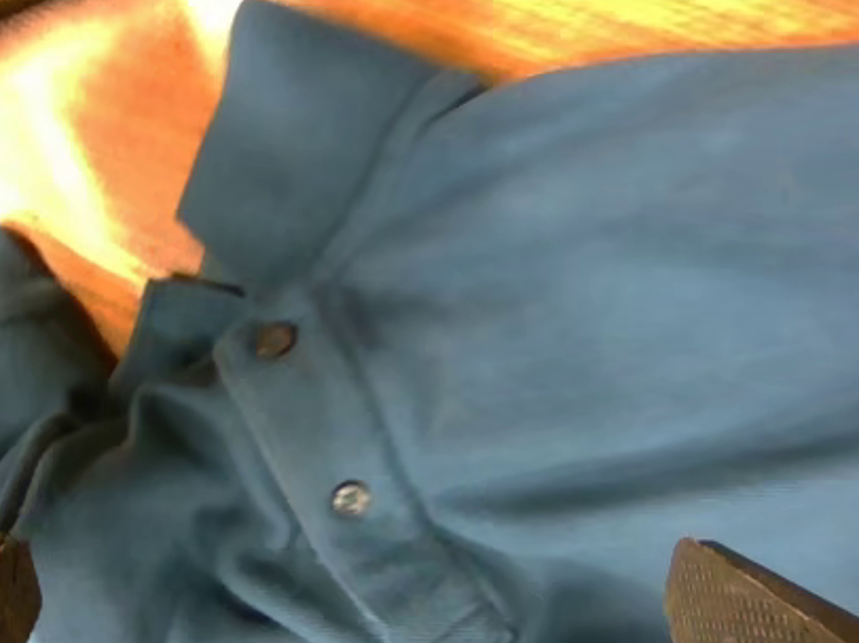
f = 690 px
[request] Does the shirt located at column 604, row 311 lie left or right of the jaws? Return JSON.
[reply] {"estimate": "right"}
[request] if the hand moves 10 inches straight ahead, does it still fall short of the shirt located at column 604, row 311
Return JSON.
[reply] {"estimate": false}
